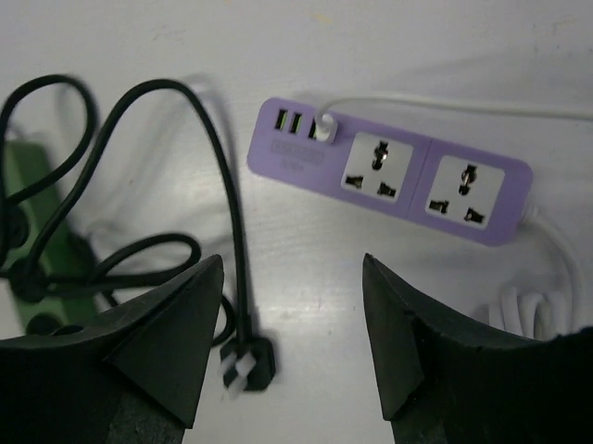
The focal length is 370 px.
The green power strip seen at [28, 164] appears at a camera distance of 27.9 centimetres.
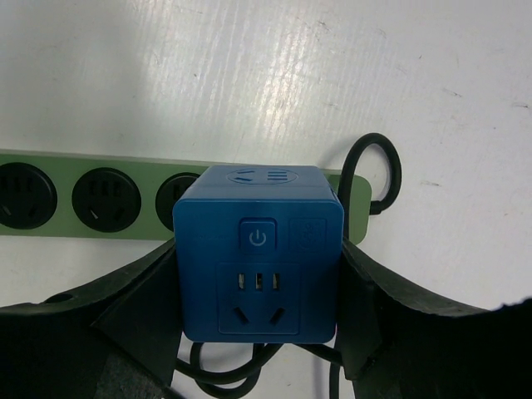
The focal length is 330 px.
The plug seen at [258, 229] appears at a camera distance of 11.0 centimetres.
